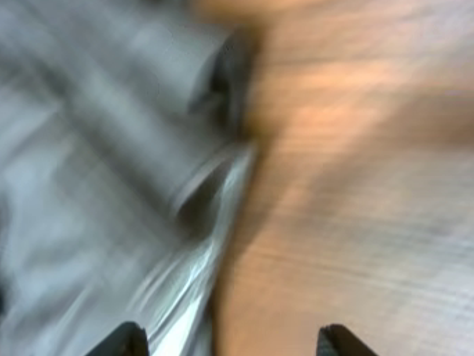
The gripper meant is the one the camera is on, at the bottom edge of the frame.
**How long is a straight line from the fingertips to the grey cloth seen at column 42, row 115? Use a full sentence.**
The grey cloth seen at column 42, row 115 sits 15.2cm from the gripper's fingertips.

